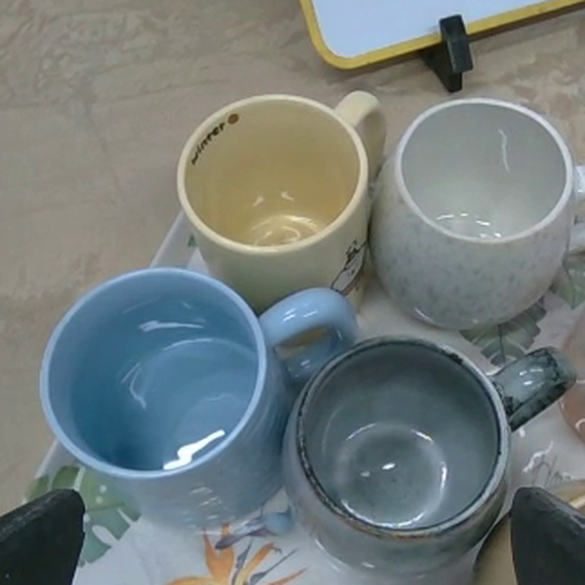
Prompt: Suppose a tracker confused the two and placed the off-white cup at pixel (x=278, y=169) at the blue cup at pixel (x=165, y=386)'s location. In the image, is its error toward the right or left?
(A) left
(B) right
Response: A

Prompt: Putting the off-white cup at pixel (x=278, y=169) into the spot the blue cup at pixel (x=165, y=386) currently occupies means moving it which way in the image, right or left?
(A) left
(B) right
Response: A

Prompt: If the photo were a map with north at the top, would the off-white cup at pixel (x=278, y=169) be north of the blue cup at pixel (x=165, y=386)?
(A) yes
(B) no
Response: A

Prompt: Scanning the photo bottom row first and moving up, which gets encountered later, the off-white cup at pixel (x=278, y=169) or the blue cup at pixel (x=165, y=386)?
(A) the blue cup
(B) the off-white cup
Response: B

